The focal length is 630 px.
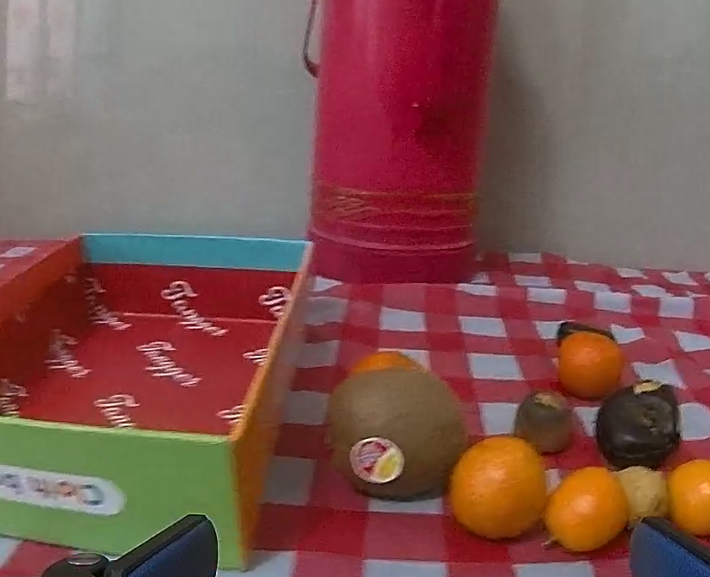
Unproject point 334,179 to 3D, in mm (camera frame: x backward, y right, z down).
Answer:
(-500, -17, -87)

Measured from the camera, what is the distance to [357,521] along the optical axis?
9.53 inches

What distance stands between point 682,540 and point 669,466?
0.20 meters

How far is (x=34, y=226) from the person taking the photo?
67.2 centimetres

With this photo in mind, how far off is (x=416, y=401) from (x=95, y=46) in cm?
56.2

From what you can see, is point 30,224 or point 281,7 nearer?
point 281,7

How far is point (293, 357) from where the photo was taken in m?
0.34

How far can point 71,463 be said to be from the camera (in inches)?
7.66

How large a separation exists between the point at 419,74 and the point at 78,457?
35.5cm

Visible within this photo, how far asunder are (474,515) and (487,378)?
0.15 meters

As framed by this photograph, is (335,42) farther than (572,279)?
No

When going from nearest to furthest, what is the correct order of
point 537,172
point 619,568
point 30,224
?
point 619,568 → point 537,172 → point 30,224

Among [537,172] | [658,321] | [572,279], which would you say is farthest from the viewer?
[537,172]

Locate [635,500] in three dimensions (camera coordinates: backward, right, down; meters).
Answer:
(-0.227, 0.112, 0.084)

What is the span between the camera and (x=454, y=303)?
473 mm

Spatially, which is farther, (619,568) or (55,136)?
(55,136)

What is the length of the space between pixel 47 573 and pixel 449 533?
183 mm

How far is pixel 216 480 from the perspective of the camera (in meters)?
0.19

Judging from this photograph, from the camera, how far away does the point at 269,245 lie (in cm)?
41.2

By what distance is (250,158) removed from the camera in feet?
2.09

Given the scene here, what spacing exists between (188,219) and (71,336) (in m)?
0.29

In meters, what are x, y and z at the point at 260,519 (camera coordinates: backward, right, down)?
(-0.241, -0.039, 0.092)

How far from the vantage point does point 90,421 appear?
0.30m
